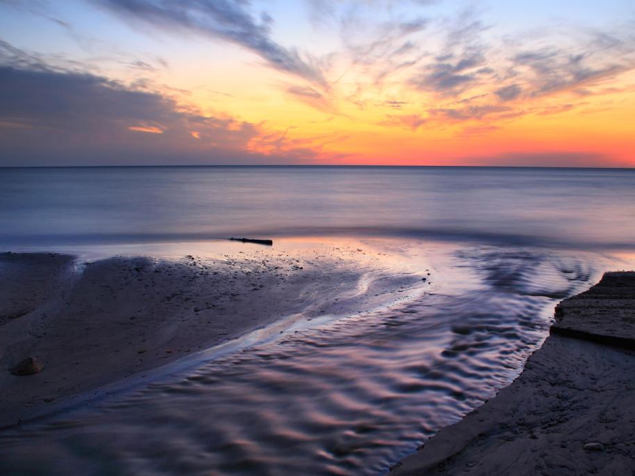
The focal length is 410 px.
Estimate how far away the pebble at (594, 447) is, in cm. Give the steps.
Endpoints: (583, 446), (604, 446)
True size ≈ 17.7 cm
Size in pixels = 604 − 583 = 21 px
Distance = focal length × true size / size in pixels = 410 × 17.7 / 21 = 345.6 cm
